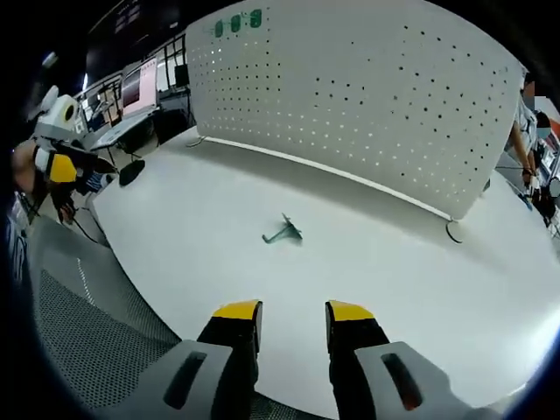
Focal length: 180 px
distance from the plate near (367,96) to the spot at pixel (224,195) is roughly 29.1 centimeters
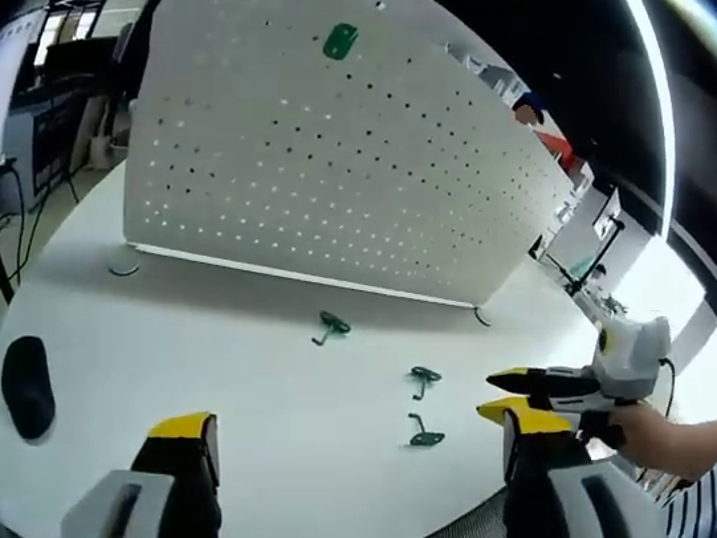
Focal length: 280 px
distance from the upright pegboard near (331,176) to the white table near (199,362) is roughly 25.6 centimeters
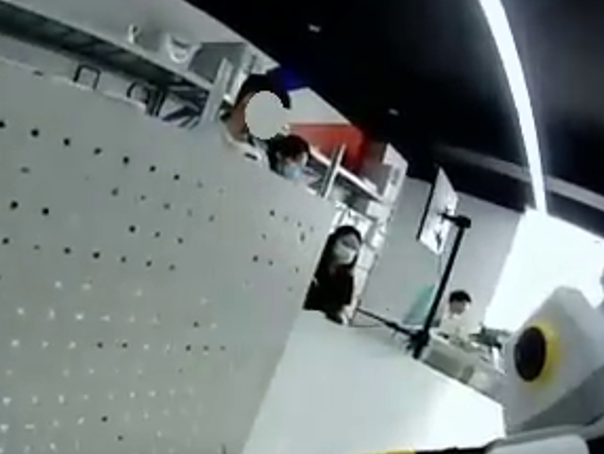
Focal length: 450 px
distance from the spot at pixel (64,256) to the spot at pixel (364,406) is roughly 88.3 centimeters
